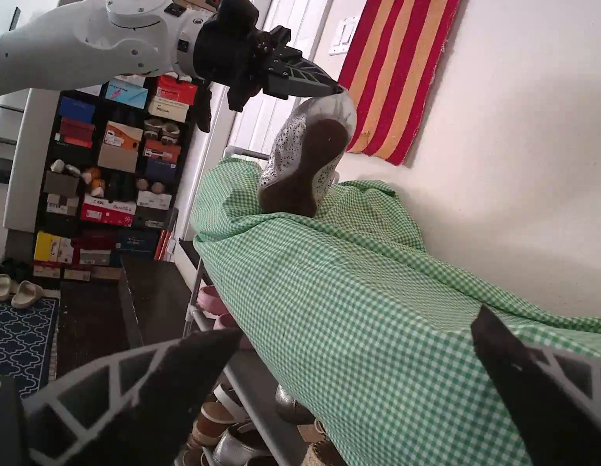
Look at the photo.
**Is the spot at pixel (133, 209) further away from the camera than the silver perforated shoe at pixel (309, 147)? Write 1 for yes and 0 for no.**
1

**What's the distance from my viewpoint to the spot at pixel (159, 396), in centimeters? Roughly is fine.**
That's 8 centimeters.

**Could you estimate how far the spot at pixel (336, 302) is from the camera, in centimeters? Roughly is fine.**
It's 32 centimeters away.

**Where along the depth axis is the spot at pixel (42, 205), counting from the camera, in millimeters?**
Around 2062 millimeters.

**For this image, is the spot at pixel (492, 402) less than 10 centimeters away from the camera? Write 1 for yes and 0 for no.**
0

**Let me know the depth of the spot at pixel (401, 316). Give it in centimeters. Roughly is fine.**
Roughly 26 centimeters from the viewpoint.

